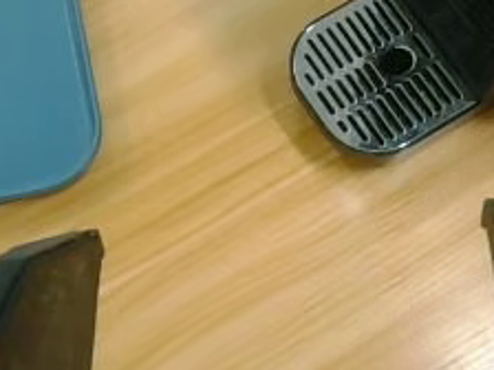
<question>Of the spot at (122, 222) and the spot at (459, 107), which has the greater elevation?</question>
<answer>the spot at (459, 107)</answer>
